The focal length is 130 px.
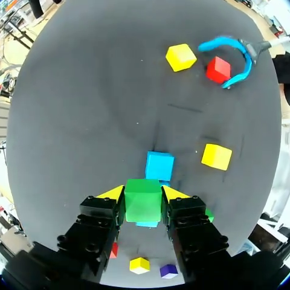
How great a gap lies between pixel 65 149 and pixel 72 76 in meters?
0.118

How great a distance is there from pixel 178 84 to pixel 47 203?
1.029 ft

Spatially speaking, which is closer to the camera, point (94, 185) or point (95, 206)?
point (95, 206)

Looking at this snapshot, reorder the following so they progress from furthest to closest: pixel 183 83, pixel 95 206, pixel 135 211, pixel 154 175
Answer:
pixel 183 83 → pixel 154 175 → pixel 135 211 → pixel 95 206

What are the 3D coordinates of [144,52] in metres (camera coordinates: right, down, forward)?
(-0.001, -0.144, 0.163)

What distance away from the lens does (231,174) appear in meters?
0.187

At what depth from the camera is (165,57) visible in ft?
0.541

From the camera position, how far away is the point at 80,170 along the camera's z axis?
0.569 feet

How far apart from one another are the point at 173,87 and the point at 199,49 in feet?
0.330

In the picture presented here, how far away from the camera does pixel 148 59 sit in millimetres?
164

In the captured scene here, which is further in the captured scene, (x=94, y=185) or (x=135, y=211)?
(x=94, y=185)

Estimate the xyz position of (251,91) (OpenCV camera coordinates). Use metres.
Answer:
(0.217, -0.107, 0.176)

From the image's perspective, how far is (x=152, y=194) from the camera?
89 millimetres

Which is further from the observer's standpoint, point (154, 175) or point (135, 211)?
point (154, 175)

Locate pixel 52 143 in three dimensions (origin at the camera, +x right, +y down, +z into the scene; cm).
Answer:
(-15.0, -0.1, 16.8)

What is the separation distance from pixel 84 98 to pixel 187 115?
6.08 inches

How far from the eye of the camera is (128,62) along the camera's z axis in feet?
0.535

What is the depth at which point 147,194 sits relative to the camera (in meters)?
0.089

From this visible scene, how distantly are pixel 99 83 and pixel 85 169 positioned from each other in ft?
0.423

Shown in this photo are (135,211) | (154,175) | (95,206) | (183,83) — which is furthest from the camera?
(183,83)

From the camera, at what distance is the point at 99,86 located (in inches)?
6.48

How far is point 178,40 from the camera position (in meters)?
0.162

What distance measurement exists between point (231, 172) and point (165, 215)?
17.6cm
